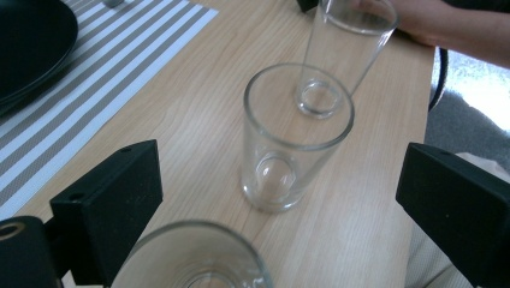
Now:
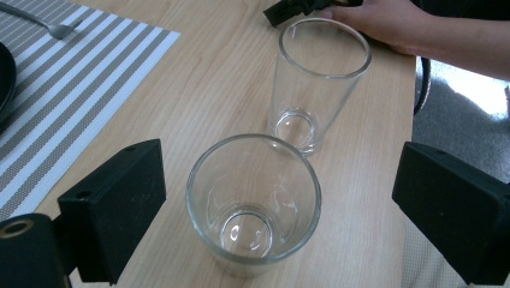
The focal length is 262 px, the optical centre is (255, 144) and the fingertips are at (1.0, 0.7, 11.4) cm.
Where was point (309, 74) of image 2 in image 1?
[344, 31]
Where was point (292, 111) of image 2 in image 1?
[319, 81]
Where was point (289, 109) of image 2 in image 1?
[315, 80]
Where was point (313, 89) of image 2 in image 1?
[344, 54]
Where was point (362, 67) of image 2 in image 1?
[392, 26]
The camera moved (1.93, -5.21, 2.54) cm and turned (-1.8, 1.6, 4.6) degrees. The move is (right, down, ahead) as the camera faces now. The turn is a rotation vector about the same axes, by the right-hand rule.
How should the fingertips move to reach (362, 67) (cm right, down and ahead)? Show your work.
Same point in image 1: (392, 26)
Lens distortion: small
Without the rotation = (392, 26) rotated by (1.8, -1.6, -4.6) degrees = (375, 7)
Disparity in y = 7 − 67 = -60 px
Pixels from centre = 7 − 144 = -137 px
Depth = (focal length × move down − pixels from centre × move ahead) ÷ disparity = (262 × (-5.21) − (-137) × 2.54) ÷ (-60) = (-1365.02 − (-347.98)) ÷ (-60) = -1017.04 ÷ (-60) = 17.0 cm
Right of the camera = (x − centre x) × depth ÷ focal length = (362 − 255) × 17.0 ÷ 262 = 6.9 cm
Down from the camera = (y − centre y) × depth ÷ focal length = (67 − 144) × 17.0 ÷ 262 = -5.0 cm
From the fingertips = (right, down, depth) − fingertips = (6.9, -5.0, 17.0) − (1.0, 0.7, 11.4) = (5.9, -5.7, 5.6) cm
Between the fingers? no
